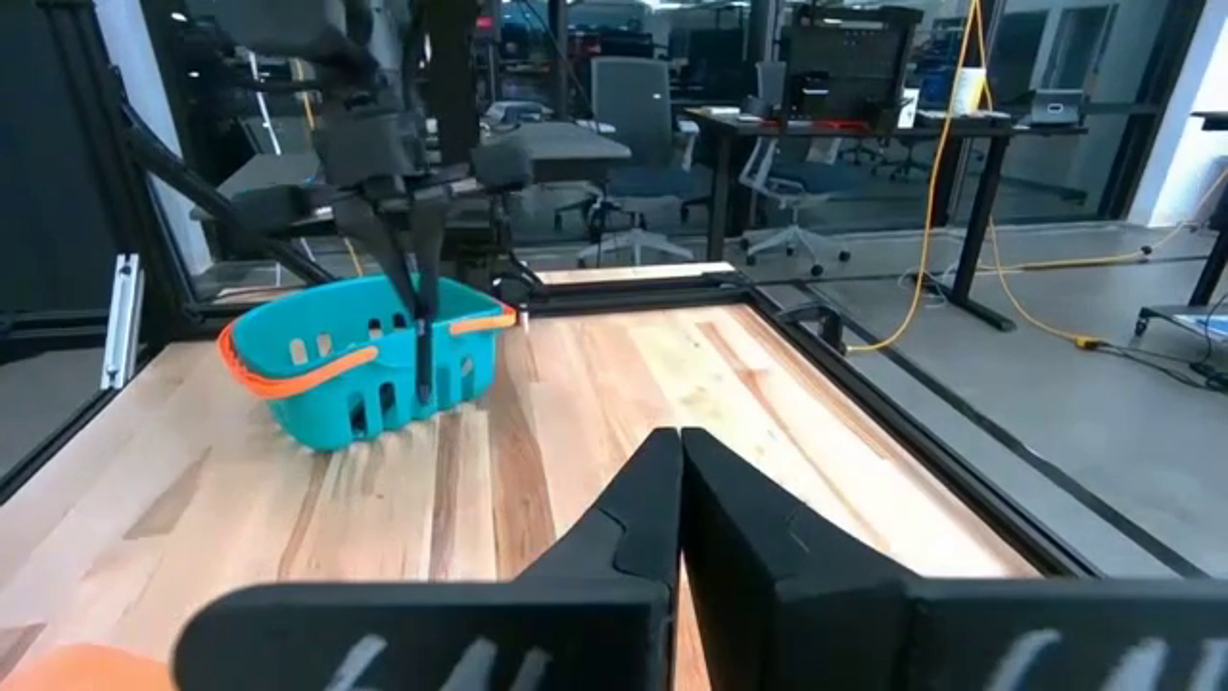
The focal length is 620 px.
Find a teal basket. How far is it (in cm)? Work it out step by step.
Position in the image: (342, 361)
Opposite edges: (256, 392), (505, 306)
Apparent size = √((505 - 256)² + (392 - 306)²) = 263 px
True size ≈ 22.0 cm
Depth = focal length × true size / apparent size = 620 × 22.0 / 263 = 51.9 cm
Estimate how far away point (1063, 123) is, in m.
2.676
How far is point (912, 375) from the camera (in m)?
2.527
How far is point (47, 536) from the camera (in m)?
0.435
